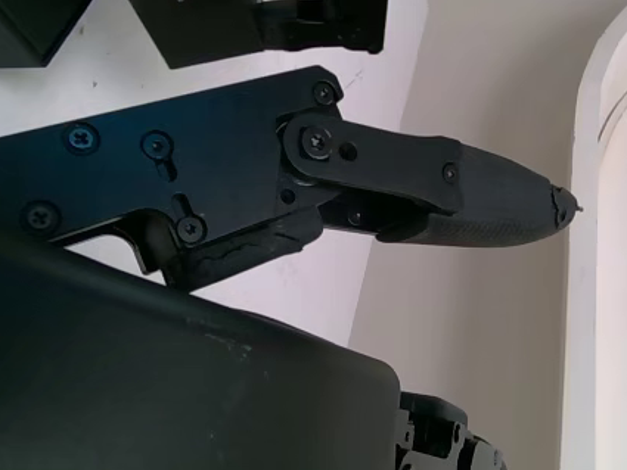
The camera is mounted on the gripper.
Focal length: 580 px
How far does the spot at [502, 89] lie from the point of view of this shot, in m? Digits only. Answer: 1.099
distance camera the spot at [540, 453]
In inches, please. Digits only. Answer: 34.7
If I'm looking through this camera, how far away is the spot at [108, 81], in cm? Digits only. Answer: 31.3
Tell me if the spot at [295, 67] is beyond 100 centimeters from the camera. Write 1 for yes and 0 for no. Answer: 0
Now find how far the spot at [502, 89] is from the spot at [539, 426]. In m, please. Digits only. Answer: 0.623
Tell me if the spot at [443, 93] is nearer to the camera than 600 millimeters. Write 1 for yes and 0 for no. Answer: 0
